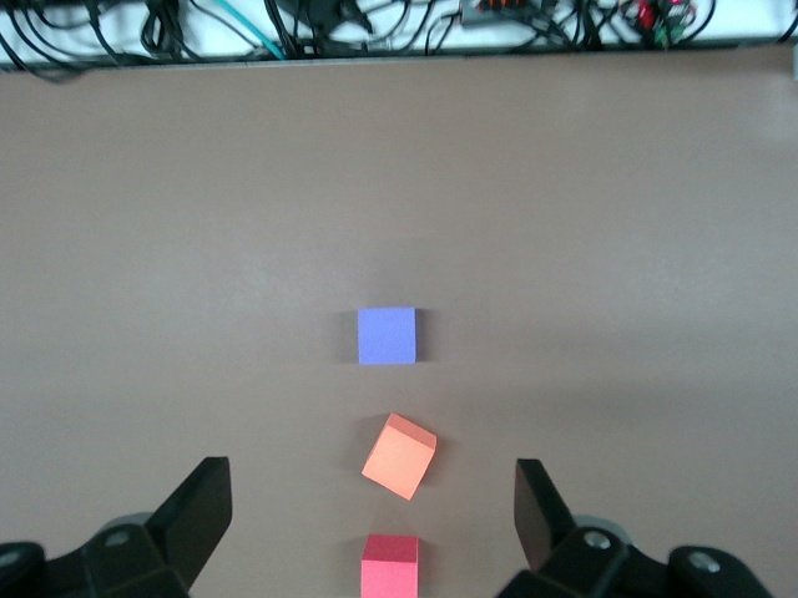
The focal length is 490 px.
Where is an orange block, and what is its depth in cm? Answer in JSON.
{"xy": [403, 451], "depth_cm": 51.9}
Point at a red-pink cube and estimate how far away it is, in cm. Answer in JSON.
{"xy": [389, 563], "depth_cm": 52.3}
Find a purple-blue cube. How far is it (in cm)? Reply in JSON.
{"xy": [387, 329], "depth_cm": 52.0}
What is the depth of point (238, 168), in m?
0.589
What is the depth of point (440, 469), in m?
0.575
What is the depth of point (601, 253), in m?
0.567
